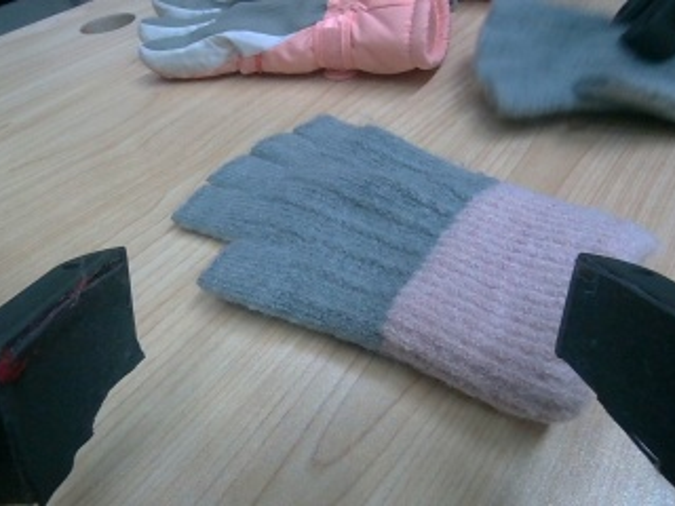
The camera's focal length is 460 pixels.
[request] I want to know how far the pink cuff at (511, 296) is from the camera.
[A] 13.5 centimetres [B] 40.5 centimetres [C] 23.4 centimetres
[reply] [A]
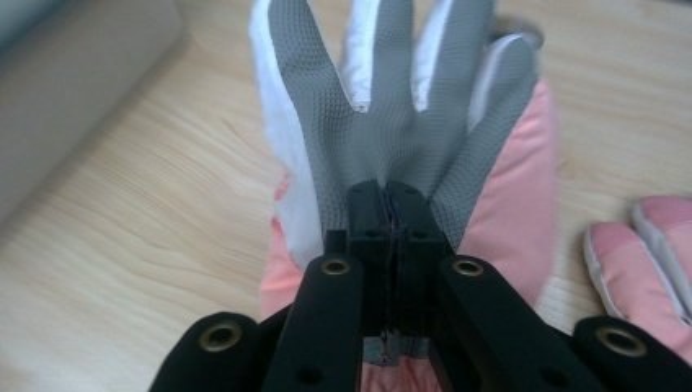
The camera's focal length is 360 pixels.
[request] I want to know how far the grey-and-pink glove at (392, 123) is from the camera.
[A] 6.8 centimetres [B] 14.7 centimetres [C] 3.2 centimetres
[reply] [B]
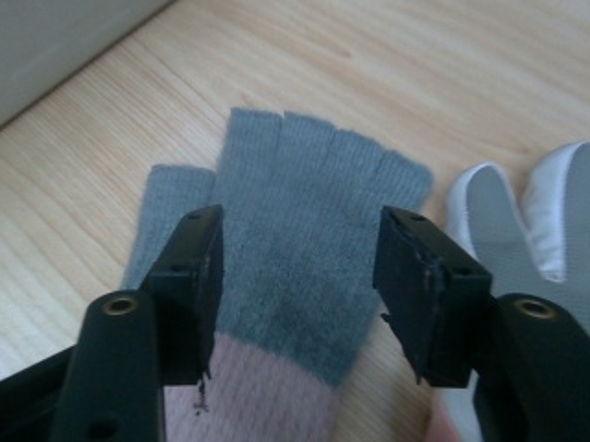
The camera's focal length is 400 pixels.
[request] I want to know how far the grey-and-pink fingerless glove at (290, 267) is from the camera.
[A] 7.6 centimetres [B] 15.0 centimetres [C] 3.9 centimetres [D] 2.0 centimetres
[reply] [B]
